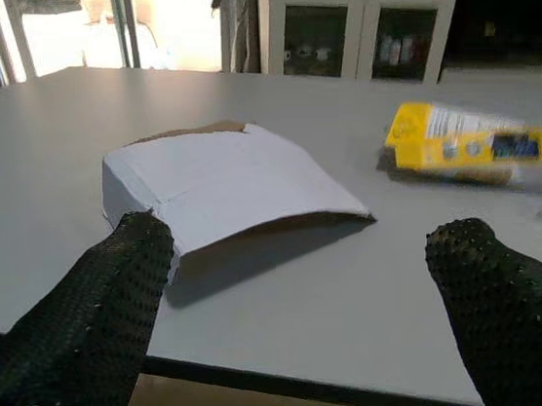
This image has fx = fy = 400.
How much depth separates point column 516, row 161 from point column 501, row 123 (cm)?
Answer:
Point column 501, row 123 sits 5.4 cm further back.
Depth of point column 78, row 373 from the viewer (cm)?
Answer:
Maybe 5.7 cm.
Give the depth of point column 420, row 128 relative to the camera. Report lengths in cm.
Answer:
Approximately 40.2 cm.
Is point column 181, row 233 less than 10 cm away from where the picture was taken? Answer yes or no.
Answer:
No
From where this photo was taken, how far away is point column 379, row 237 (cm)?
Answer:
Depth: 28.5 cm.
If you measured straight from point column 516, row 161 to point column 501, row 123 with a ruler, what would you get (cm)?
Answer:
roughly 7.2 cm
